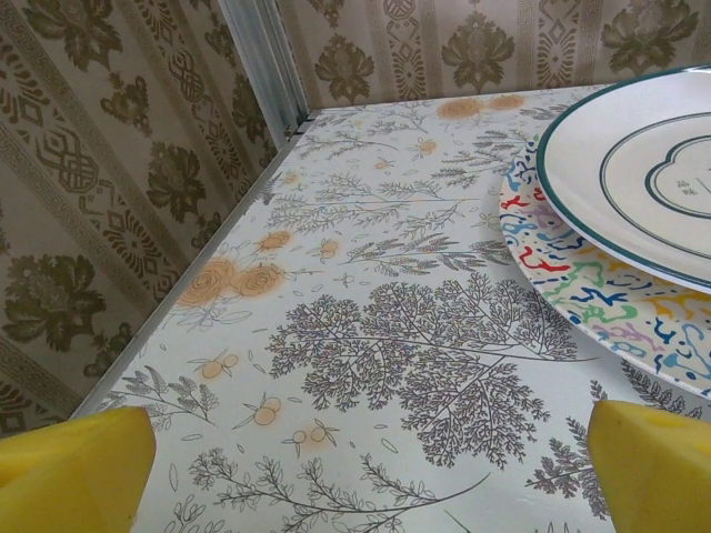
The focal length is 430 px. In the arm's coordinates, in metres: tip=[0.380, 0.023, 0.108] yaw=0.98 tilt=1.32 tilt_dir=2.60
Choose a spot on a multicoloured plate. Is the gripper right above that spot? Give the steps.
Multicoloured plate: at (652, 321)
Going straight down, the gripper lands: below the image
Gap right in the image ≈ 0.108 m
Gap up in the image ≈ 0.072 m
Image right, in the arm's axes = (cos(yaw), sin(yaw)) = (cos(0.98), sin(0.98)) = (0.557, 0.830)
Image up, in the arm's axes = (-sin(yaw), cos(yaw)) = (-0.830, 0.557)
Move = gap right × image right + gap up × image up = 0.108 × (0.557, 0.830) + 0.072 × (-0.830, 0.557) = (0.000, 0.130) m
Target = tip + move = (0.380, 0.023) + (0.000, 0.130) = (0.380, 0.153) m
Length of the move = √(0.000² + 0.130²) = 0.130 m
Lined up (within 0.02 m)? 0.130 ≥ 0.02, so no
